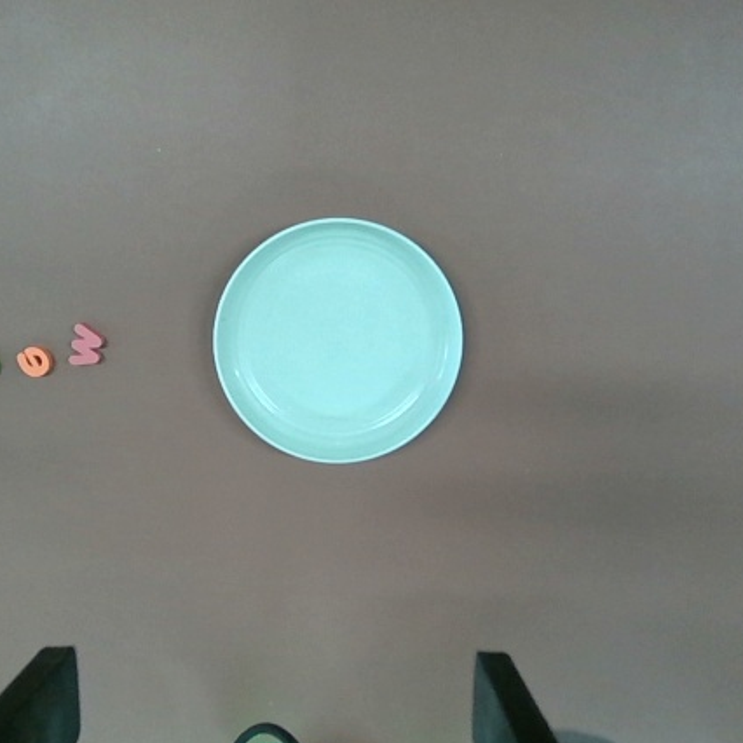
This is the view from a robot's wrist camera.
Input: distance from camera to the round mint-green shallow plate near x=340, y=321?
Output: 21.8 inches or so.
Input: Is the gripper to the left of the round mint-green shallow plate in the image? True or false?
Output: true
Input: How much up or down, in tool terms, separates the jaws' aim from the round mint-green shallow plate?
Output: Just 3.8 inches up.
